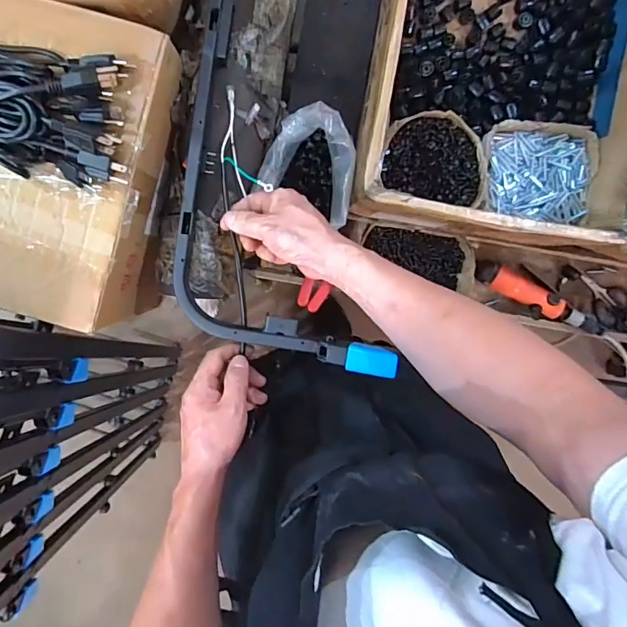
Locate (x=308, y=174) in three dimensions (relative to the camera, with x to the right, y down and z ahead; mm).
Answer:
(-11, -214, 674)

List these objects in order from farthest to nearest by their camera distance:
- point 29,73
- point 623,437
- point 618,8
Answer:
point 618,8 → point 29,73 → point 623,437

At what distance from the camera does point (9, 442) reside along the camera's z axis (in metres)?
0.508

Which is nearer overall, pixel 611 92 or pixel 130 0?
pixel 130 0

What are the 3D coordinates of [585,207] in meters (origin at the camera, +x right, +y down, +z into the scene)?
(0.389, -0.160, 0.692)

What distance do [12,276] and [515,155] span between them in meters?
0.697

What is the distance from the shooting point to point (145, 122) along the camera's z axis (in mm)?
464

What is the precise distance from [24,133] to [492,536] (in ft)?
1.735

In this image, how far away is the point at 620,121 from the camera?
0.657 meters

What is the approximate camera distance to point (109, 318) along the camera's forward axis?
1.738ft

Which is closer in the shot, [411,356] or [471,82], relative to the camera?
[411,356]

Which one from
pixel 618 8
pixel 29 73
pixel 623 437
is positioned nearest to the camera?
pixel 623 437

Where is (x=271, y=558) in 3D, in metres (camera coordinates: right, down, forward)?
(-0.044, 0.229, 0.466)

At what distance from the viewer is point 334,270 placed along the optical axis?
479 millimetres

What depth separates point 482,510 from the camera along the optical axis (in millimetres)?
367

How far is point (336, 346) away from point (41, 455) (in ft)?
1.333

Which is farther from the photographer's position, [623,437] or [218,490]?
[218,490]

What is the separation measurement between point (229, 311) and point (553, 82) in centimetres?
95.2

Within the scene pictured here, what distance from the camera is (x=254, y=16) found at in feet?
1.681

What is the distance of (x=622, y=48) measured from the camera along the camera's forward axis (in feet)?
2.244

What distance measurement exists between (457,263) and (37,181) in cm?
60.8

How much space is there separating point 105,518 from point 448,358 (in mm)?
1508

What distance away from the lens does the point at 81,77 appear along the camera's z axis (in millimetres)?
409
